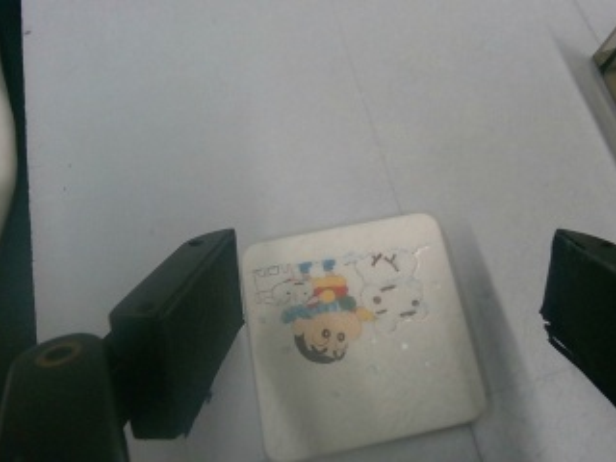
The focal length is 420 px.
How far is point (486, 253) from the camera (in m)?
0.126
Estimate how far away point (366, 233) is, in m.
0.120
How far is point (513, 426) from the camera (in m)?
0.112
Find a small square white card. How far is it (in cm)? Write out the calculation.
Pixel: (366, 364)
Edges: (252, 357), (463, 312)
Size in pixels = √((463 - 252)² + (357 - 312)²) = 216 px
True size ≈ 5.8 cm
Depth = focal length · true size / size in pixels = 420 · 5.8 / 216 = 11.3 cm
